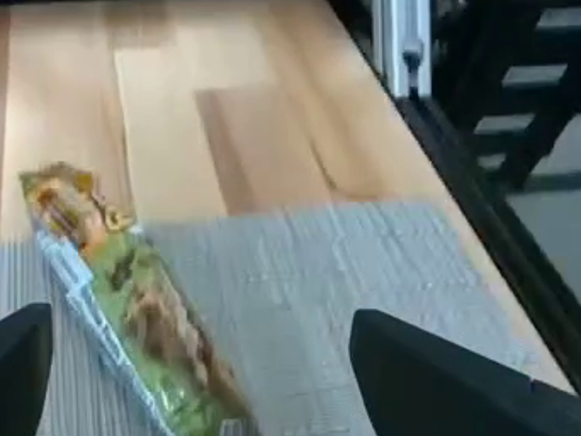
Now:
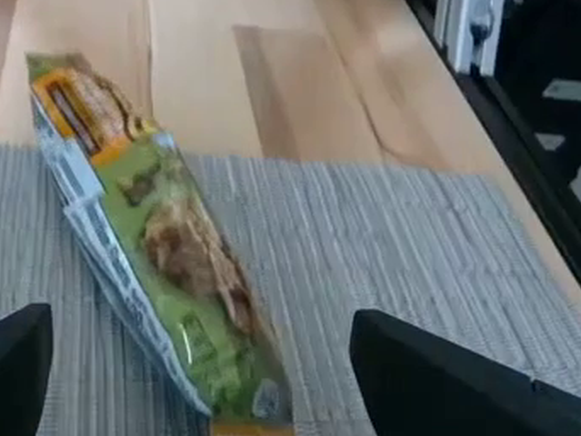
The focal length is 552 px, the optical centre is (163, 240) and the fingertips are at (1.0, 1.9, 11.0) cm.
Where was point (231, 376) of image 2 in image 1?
[198, 422]
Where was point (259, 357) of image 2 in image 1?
[218, 404]
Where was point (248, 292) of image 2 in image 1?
[210, 350]
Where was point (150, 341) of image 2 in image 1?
[140, 398]
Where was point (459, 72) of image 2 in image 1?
[399, 97]
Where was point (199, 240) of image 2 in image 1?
[168, 314]
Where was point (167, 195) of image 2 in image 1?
[140, 279]
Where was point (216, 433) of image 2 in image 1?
out of view
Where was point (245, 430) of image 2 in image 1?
out of view
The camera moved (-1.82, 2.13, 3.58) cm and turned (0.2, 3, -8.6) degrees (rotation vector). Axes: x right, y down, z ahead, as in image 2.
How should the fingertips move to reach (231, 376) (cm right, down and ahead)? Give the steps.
Same point in image 1: (198, 422)
Lens distortion: small
Corrected for the turn = (198, 422) rotated by (-0.2, -3, 8.6) degrees = (141, 425)
Parallax in x = 141 - 231 = -90 px
Pixels from centre = 141 - 163 = -22 px
Depth = (focal length * move right - pixels from centre * move ahead) / parallax = (552 * (-1.82) - (-22) * 3.58) / (-90) = (-1004.64 - (-78.76)) / (-90) = -925.88 / (-90) = 10.3 cm
Right of the camera = (x - centre x) * depth / focal length = (231 - 163) * 10.3 / 552 = 1.3 cm
Down from the camera = (y - centre y) * depth / focal length = (376 - 240) * 10.3 / 552 = 2.5 cm
From the fingertips = (right, down, depth) - fingertips = (1.3, 2.5, 10.3) - (1.0, 1.9, 11.0) = (0.3, 0.6, -0.7) cm
Between the fingers? yes
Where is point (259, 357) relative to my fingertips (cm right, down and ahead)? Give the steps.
Same point in image 1: (218, 404)
Lens distortion: small
Corrected for the turn = (218, 404) rotated by (-0.2, -3, 8.6) degrees = (164, 410)
Parallax in x = 164 - 259 = -95 px
Pixels from centre = 164 - 163 = 1 px
Depth = (focal length * move right - pixels from centre * move ahead) / parallax = (552 * (-1.82) - 1 * 3.58) / (-95) = (-1004.64 - 3.58) / (-95) = -1008.22 / (-95) = 10.6 cm
Right of the camera = (x - centre x) * depth / focal length = (259 - 163) * 10.6 / 552 = 1.8 cm
Down from the camera = (y - centre y) * depth / focal length = (357 - 240) * 10.6 / 552 = 2.2 cm
From the fingertips = (right, down, depth) - fingertips = (1.8, 2.2, 10.6) - (1.0, 1.9, 11.0) = (0.8, 0.3, -0.4) cm
Between the fingers? yes
